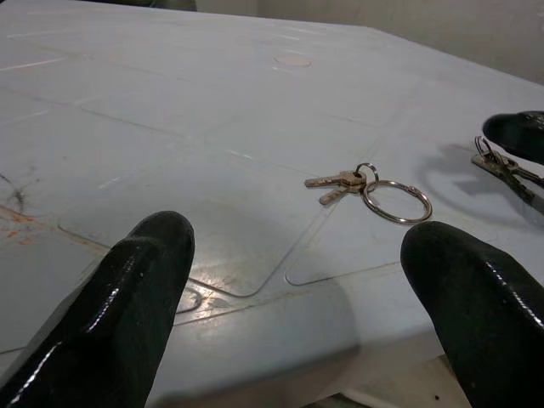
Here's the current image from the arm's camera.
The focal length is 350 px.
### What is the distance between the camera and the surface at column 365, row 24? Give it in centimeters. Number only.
101.0

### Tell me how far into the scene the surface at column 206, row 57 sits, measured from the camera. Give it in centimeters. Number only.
44.0

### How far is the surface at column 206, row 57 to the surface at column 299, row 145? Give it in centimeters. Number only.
25.1

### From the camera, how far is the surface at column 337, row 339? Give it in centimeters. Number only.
13.3

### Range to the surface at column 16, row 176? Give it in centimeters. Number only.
19.0

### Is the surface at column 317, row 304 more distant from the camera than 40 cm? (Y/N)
N.

